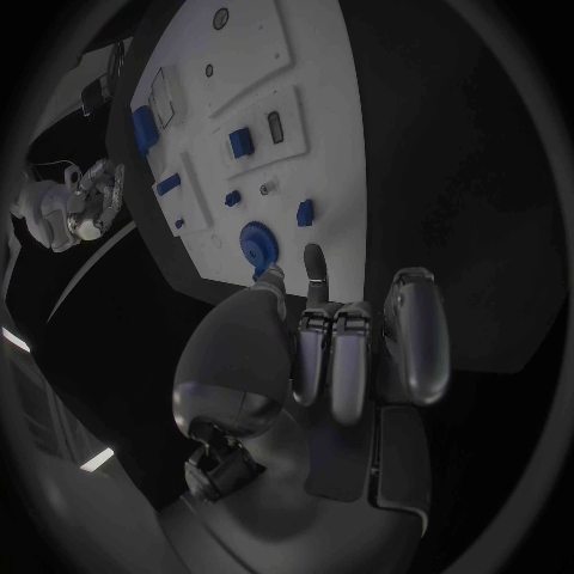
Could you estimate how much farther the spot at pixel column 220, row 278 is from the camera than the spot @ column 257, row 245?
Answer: Approx. 13.5 cm
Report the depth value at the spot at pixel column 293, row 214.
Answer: Approx. 17.9 cm
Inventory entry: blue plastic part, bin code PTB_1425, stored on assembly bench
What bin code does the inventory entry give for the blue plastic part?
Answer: PTB_1425
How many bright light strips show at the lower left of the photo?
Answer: Two
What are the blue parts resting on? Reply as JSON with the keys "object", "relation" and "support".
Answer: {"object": "blue parts", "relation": "on", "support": "white table"}
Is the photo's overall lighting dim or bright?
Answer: Dim
